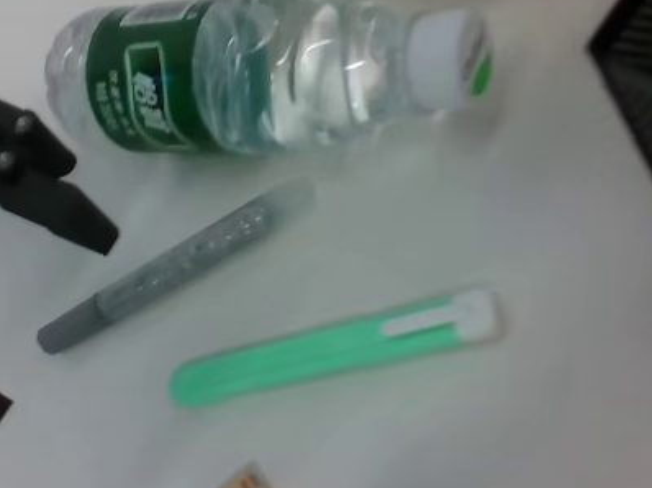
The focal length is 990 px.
Question: What is the distance between the camera and the spot at pixel 246,77?
Answer: ~34.7 cm

Question: Work out how far the spot at pixel 582,215 is from the camera's viewpoint.
Answer: ~32.0 cm

Question: Could you estimate how far the spot at pixel 287,33 is from the camera?
Answer: ~34.3 cm

Question: Depth to the spot at pixel 459,434, please.
Answer: ~30.8 cm

Question: Estimate the camera's range to the spot at pixel 480,162.
Answer: ~34.6 cm

Question: How far away from the viewer does the spot at pixel 551,395 sit?
Answer: ~30.0 cm

